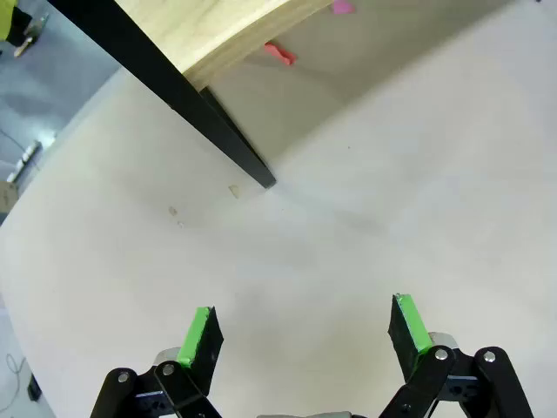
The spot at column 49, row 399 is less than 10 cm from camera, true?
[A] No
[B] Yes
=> [A]
